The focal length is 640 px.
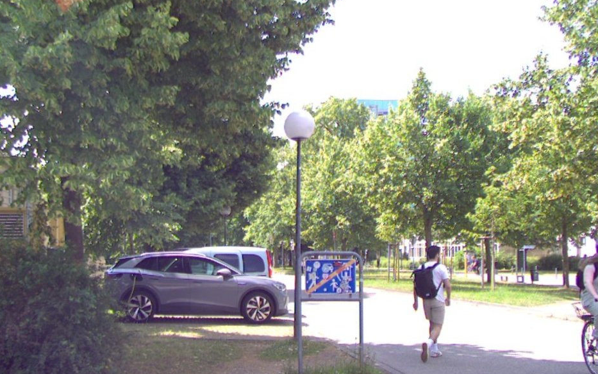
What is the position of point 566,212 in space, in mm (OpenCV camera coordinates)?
(11316, 1119, 29352)

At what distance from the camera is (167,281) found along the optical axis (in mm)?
14318

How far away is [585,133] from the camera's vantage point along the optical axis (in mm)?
14267

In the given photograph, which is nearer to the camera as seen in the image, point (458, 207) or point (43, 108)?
point (43, 108)

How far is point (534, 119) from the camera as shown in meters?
14.2

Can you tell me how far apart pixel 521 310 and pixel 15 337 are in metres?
14.1

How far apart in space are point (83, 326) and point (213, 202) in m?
19.7

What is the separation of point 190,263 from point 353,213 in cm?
2529

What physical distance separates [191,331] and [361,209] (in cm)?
2744

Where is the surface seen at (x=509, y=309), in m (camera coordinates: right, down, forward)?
(5.55, 3.18, 17.83)

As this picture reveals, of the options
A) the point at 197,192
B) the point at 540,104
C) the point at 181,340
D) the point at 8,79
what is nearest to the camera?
the point at 8,79

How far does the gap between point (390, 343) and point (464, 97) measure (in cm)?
1710

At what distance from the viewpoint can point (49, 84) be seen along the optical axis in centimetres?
573

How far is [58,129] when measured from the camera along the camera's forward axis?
6.18 metres

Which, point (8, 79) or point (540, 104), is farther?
point (540, 104)

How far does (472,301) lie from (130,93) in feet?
52.7

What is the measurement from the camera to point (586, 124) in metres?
14.4

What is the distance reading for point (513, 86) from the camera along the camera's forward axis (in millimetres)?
16413

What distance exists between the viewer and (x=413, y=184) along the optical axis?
25.9 metres

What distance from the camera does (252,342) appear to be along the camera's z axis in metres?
11.3

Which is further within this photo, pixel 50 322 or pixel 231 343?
pixel 231 343

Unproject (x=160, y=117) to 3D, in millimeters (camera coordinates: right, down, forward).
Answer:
(-1695, -824, 7698)

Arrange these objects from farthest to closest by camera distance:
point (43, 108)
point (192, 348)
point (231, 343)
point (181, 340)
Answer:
point (231, 343)
point (181, 340)
point (192, 348)
point (43, 108)
